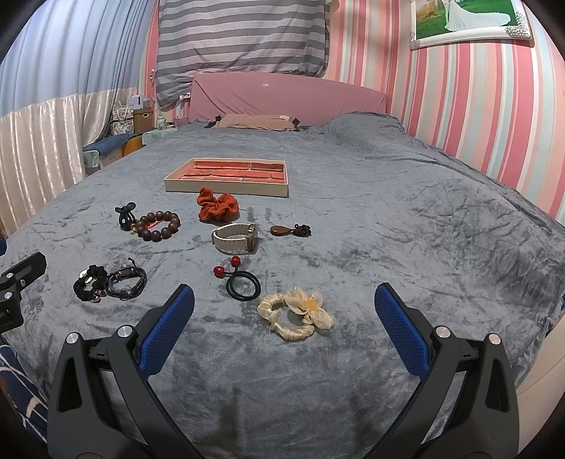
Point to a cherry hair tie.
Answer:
[240, 284]

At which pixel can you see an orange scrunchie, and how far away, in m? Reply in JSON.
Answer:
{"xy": [217, 209], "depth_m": 0.401}

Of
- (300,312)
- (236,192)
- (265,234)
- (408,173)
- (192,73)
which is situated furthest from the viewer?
(192,73)

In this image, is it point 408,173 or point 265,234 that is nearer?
point 265,234

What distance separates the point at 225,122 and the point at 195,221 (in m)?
1.60

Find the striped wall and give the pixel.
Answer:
(476,106)

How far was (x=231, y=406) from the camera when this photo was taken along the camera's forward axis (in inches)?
5.70

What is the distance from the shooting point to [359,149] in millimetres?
1116

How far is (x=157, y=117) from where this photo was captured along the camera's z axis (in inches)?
76.59

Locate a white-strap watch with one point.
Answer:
[236,238]

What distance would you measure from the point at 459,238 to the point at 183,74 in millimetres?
2508

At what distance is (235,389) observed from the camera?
16.1 centimetres

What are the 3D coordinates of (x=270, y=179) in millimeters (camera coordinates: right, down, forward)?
(-37, -139, 661)

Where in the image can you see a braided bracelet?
(127, 282)

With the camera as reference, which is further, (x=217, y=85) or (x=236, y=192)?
(x=217, y=85)

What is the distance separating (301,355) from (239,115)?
2.06 metres

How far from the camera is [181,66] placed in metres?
1.62

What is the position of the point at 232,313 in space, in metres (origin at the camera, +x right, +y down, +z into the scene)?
(-0.060, 0.107, 0.243)

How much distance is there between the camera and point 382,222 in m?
0.47

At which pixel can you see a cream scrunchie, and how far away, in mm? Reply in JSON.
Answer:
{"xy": [296, 314], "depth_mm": 255}

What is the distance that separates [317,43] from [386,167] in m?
1.69

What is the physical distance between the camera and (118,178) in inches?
23.16

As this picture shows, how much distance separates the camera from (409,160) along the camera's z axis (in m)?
0.75
